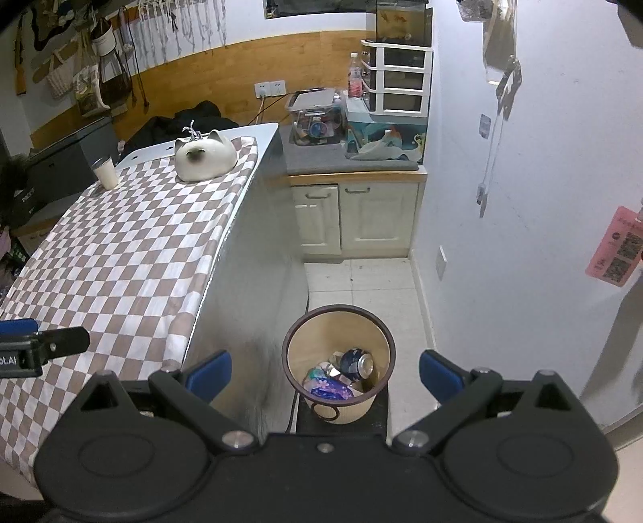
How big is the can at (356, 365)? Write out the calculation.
Actual size: about 8.3 cm
Endpoints: (350, 378), (364, 350)
Apparent size = sqrt((364 - 350)^2 + (378 - 350)^2) = 31 px
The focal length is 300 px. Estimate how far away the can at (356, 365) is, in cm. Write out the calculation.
Depth = focal length * actual size / apparent size = 300 * 8.3 / 31 = 80.3 cm
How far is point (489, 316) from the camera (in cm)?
66.5
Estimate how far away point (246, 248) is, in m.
0.644
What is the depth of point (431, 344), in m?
1.136
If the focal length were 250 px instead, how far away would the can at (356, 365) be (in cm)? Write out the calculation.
Depth = focal length * actual size / apparent size = 250 * 8.3 / 31 = 66.9 cm
